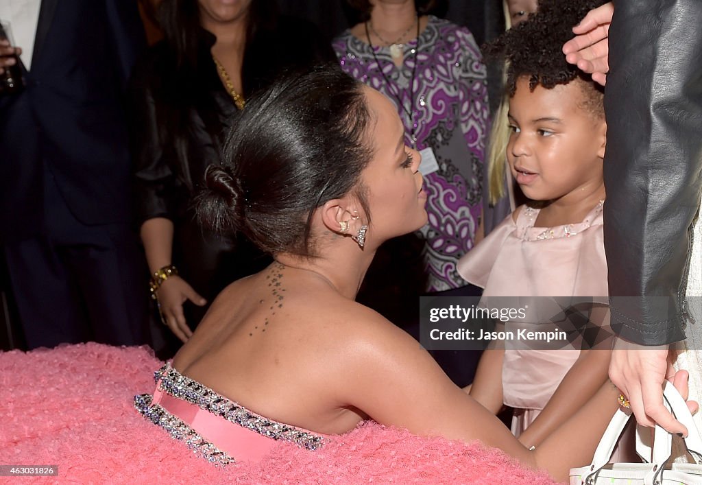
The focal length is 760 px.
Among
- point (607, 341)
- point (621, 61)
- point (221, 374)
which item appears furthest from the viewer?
point (607, 341)

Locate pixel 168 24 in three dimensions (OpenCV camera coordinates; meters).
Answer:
(-0.61, -0.73, 2.56)

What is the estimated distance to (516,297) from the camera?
200cm

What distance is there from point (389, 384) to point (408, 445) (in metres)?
0.11

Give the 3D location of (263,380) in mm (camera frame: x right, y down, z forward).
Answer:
(-159, 251, 1386)

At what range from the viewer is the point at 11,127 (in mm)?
2775

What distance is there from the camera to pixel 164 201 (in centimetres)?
264

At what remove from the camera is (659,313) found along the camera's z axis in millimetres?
1200

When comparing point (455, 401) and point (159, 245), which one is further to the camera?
point (159, 245)

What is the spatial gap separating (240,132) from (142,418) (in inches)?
24.0

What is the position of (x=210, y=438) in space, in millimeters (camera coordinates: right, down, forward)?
(-255, 353, 1376)

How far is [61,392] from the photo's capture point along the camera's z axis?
5.13 ft

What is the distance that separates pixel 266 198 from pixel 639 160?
2.42 ft

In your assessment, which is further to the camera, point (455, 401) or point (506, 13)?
point (506, 13)

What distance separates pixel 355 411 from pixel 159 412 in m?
0.38

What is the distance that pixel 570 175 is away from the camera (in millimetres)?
1869

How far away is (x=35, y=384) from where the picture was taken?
1582 millimetres

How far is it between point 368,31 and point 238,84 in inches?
20.4

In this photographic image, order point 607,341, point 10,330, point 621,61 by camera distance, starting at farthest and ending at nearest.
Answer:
point 10,330
point 607,341
point 621,61

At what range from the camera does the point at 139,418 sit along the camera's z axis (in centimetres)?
147

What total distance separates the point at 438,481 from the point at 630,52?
2.44 ft

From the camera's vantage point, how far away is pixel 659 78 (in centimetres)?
112
